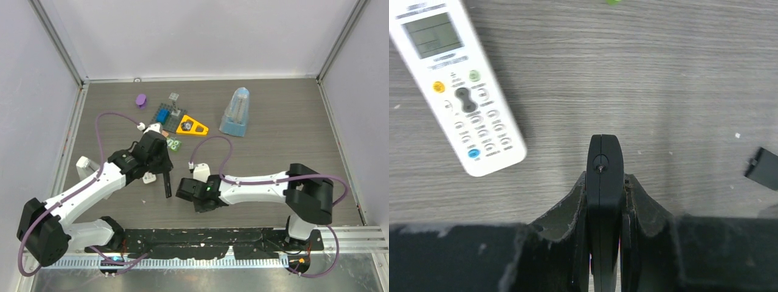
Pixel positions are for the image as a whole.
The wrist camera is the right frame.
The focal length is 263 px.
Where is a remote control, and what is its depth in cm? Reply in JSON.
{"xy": [451, 85], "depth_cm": 18.5}
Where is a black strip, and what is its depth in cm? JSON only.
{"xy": [605, 155], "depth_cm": 10.0}
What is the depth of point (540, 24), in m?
0.209
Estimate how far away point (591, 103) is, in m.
0.237
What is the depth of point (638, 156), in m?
0.263
